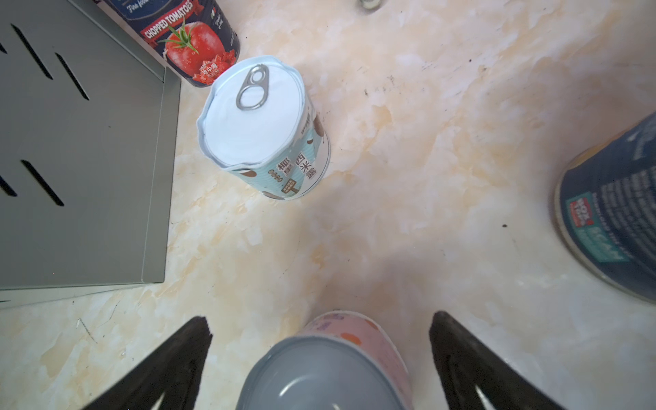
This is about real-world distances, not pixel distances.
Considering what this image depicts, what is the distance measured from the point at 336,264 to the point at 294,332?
0.168 ft

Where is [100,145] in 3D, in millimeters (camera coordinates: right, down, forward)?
(-162, -34, 171)

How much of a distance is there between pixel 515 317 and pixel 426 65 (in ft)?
0.565

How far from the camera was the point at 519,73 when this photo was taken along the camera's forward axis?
0.163 m

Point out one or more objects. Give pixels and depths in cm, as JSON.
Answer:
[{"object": "pink can", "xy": [330, 369], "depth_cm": 9.2}]

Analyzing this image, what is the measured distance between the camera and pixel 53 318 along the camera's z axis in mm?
220

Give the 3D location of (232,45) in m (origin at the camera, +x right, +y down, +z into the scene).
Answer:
(-0.089, -0.145, 0.240)

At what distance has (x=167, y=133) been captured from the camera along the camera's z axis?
0.765 ft

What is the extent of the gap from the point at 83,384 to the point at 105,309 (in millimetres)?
54

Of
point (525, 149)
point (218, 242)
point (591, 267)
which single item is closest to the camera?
point (591, 267)

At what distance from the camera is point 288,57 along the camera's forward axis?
0.229 meters

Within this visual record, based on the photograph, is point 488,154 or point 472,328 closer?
point 472,328

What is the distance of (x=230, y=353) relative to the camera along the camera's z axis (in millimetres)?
166

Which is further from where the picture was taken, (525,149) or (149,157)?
(149,157)

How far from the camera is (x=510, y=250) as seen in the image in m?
0.137

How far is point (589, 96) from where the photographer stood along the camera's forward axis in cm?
14.7

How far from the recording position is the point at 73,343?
0.206 metres

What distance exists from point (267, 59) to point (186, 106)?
15.1 cm
